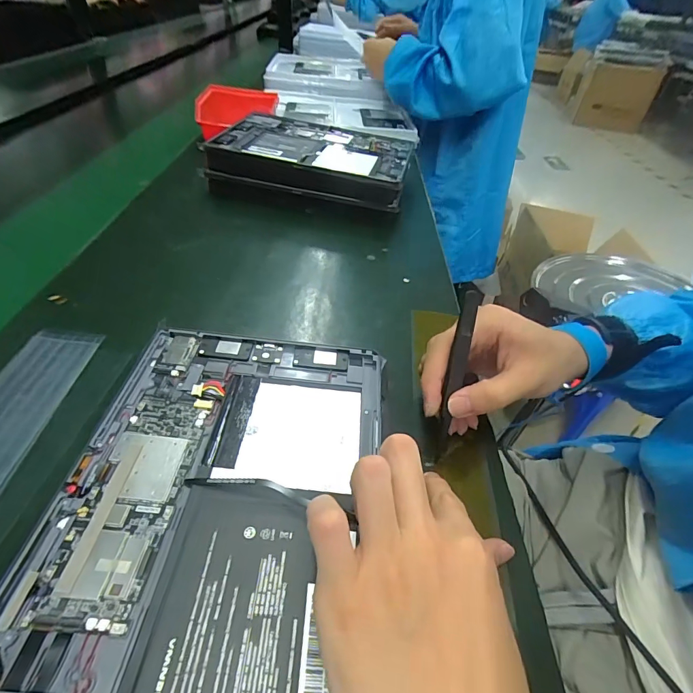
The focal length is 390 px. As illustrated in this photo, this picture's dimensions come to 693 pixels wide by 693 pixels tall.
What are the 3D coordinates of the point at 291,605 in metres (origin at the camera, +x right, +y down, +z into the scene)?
(-0.025, 0.117, 0.176)

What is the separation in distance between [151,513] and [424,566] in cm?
13.9

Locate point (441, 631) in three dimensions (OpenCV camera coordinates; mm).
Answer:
(34, 101, 139)

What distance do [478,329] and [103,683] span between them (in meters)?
0.254

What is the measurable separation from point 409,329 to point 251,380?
0.164 metres

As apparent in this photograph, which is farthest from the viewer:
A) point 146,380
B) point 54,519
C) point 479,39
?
point 479,39

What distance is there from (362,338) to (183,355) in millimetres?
150

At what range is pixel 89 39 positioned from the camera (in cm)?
187.2

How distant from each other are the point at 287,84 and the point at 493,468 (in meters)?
1.040

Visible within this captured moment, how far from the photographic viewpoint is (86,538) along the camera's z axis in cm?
18.9

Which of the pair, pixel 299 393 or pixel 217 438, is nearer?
pixel 217 438

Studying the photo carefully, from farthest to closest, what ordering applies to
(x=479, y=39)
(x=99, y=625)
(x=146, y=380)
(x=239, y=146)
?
(x=479, y=39), (x=239, y=146), (x=146, y=380), (x=99, y=625)

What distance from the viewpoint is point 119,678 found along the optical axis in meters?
0.154

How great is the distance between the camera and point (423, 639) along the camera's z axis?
138 millimetres

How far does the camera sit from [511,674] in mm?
136

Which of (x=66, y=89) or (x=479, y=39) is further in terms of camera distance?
(x=66, y=89)

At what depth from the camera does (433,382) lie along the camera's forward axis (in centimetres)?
25.2

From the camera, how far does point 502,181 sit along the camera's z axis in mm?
921

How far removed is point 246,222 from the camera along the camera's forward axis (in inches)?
19.30

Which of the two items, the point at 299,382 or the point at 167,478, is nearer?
the point at 167,478

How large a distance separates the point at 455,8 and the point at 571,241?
3.174ft

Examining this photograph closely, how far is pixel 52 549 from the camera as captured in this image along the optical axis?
0.185m

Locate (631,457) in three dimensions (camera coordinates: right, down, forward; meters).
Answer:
(0.260, 0.102, 0.357)
